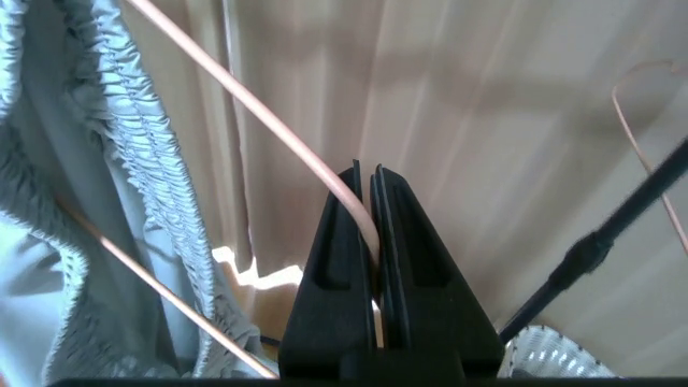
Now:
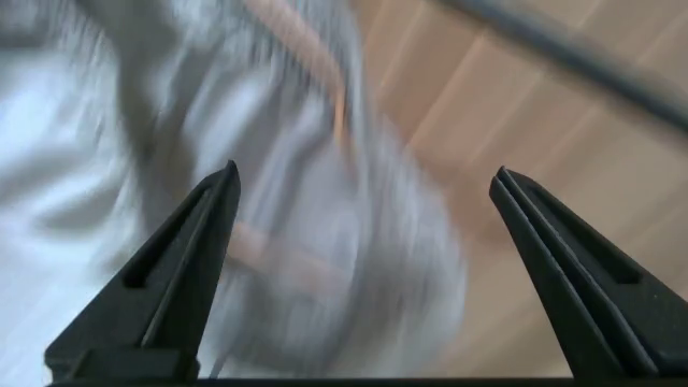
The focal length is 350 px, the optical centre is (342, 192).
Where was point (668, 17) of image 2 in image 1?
out of view
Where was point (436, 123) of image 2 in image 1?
[389, 23]
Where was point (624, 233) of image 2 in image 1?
[611, 63]
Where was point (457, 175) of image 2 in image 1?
[428, 69]
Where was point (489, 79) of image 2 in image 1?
out of view
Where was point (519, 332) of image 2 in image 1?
[540, 197]
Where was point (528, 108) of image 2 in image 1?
out of view
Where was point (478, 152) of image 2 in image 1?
[440, 36]
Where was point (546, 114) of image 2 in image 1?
out of view
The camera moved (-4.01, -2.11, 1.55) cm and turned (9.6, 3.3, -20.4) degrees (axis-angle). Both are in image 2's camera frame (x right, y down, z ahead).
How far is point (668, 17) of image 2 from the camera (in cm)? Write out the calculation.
In image 1: out of view, so can't triangulate
Depth ≈ 38.8 cm
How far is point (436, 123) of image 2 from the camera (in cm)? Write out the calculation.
In image 1: (389, 23)
Lens distortion: small
Without the rotation = (389, 23) rotated by (-9.6, -3.3, 20.4) degrees = (409, 112)
Disparity in x = 409 - 436 = -27 px
Pixels from centre = 409 - 342 = 67 px
Depth = (focal length * move right - pixels from centre * move ahead) / disparity = (350 * (-4.01) - 67 * 1.55) / (-27) = (-1403.5 - 103.85) / (-27) = -1507.35 / (-27) = 55.8 cm
